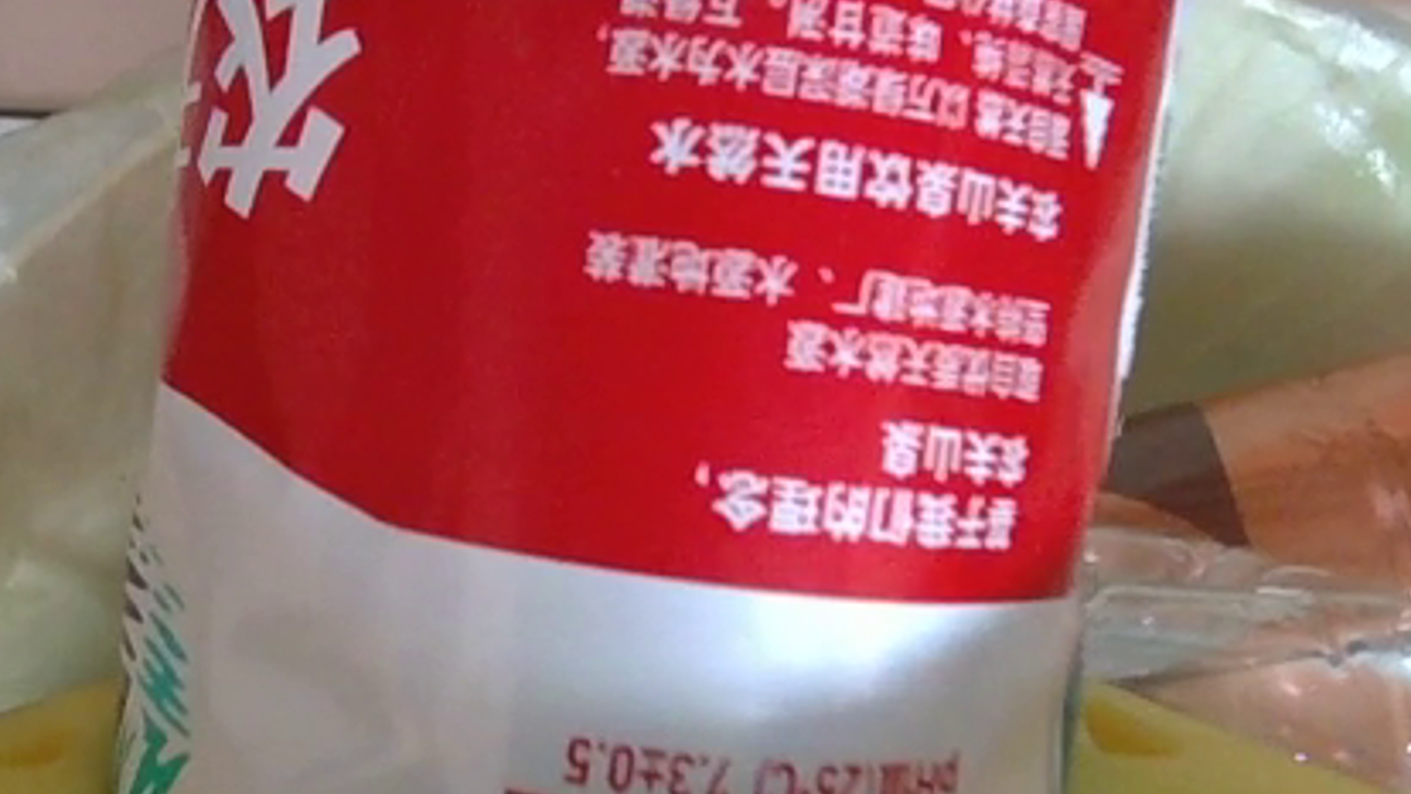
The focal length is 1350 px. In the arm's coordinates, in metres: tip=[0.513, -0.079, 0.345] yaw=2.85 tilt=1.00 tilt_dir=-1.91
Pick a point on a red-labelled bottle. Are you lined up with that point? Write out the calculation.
Red-labelled bottle: pixel (673, 110)
Where the gripper would land if lowered straight down: (548, 747)
Gap right in the image ≈ 0.000 m
Gap up in the image ≈ 0.016 m
Image right, in the arm's axes = (cos(yaw), sin(yaw)) = (cos(2.85), sin(2.85)) = (-0.958, 0.287)
Image up, in the arm's axes = (-sin(yaw), cos(yaw)) = (-0.287, -0.958)
Move = gap right × image right + gap up × image up = 0.000 × (-0.958, 0.287) + 0.016 × (-0.287, -0.958) = (-0.005, -0.015) m
Goal = tip + move = (0.513, -0.079) + (-0.005, -0.015) = (0.508, -0.094) m
Length of the move = √((-0.005)² + (-0.015)²) = 0.016 m
Lined up (within 0.02 m)? 0.016 < 0.02, so yes
